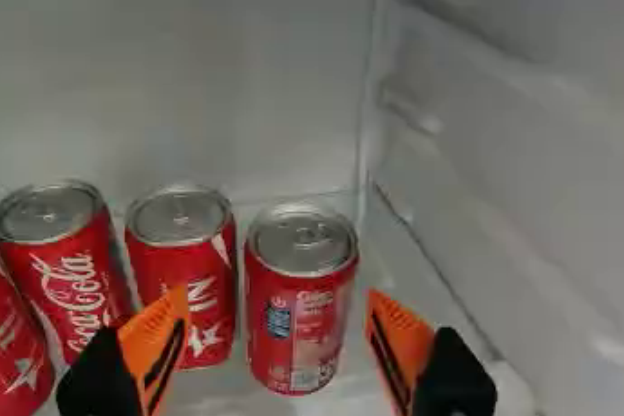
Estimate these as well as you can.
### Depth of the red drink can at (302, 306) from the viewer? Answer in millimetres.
around 202 mm

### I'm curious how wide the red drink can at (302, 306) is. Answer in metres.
around 0.052 m

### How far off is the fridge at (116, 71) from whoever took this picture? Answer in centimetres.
around 34.1 cm

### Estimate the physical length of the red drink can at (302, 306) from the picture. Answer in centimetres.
around 10.7 cm

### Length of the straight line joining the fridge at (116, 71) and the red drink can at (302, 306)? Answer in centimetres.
around 25.4 cm

